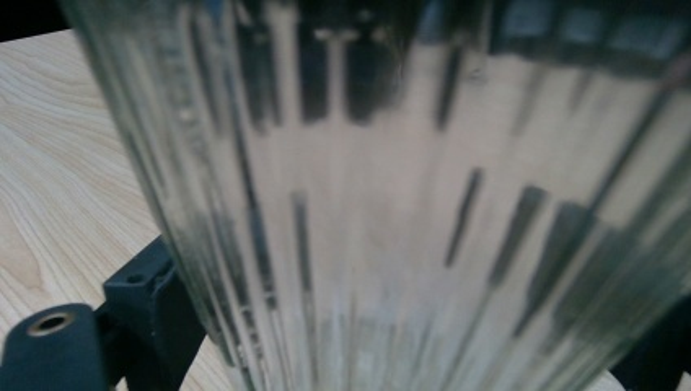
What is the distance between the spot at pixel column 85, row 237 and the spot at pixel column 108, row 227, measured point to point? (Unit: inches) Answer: 0.5
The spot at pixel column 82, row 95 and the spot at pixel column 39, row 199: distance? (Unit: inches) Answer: 6.5
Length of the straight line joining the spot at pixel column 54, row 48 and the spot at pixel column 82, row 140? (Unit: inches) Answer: 9.9
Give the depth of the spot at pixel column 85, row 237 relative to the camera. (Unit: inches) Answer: 8.1
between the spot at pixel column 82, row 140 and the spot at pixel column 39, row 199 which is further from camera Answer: spot at pixel column 82, row 140
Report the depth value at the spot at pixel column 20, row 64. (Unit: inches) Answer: 15.7
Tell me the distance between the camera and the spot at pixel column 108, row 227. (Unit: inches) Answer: 8.4
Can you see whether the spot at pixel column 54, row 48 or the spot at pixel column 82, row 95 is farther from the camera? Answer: spot at pixel column 54, row 48
